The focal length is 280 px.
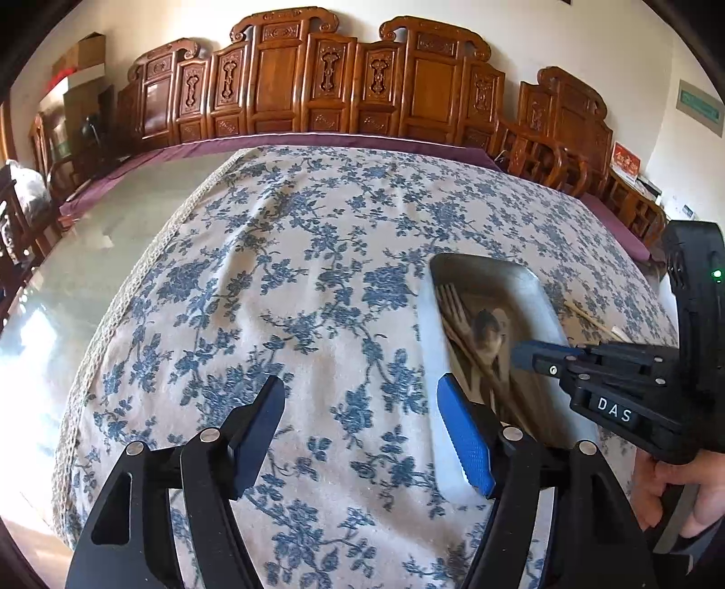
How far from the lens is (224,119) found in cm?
98.8

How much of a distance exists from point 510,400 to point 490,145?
1302 millimetres

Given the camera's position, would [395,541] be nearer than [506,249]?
Yes

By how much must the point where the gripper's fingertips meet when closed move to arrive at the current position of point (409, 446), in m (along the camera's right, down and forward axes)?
(0.035, 0.066, 0.052)

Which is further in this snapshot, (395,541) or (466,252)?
(466,252)

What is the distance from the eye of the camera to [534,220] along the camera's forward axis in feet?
1.459

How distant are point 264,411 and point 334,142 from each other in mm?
1088

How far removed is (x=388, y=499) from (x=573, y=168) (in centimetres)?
109.6

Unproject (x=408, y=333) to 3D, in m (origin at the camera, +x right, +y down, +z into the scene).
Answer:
(0.041, 0.023, 0.250)

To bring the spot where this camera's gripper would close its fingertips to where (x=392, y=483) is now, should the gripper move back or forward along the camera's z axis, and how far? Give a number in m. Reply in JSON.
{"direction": "forward", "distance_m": 0.033}

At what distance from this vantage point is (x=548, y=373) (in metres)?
0.144

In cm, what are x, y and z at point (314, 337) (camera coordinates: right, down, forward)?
(-4.2, 2.5, 23.9)

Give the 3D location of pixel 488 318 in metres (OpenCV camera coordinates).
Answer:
(0.108, 0.008, 0.222)

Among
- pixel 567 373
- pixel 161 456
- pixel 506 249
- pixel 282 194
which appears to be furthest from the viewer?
pixel 282 194

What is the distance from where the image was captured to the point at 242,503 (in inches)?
5.58

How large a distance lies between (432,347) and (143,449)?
0.190 meters

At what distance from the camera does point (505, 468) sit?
64 mm

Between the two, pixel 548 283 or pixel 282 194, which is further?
pixel 282 194

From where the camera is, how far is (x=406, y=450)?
0.180 m

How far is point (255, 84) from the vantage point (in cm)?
90.1

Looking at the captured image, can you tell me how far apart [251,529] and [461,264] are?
0.280 meters

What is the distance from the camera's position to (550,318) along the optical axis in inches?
8.41

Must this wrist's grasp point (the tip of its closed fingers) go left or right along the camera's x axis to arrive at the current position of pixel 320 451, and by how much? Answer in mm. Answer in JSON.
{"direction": "left", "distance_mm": 29}

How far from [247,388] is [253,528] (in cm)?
11.1

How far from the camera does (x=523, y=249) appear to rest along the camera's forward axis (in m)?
0.364

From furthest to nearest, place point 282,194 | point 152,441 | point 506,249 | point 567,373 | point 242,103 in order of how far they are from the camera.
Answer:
1. point 242,103
2. point 282,194
3. point 506,249
4. point 152,441
5. point 567,373

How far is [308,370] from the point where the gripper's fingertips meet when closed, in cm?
9.8
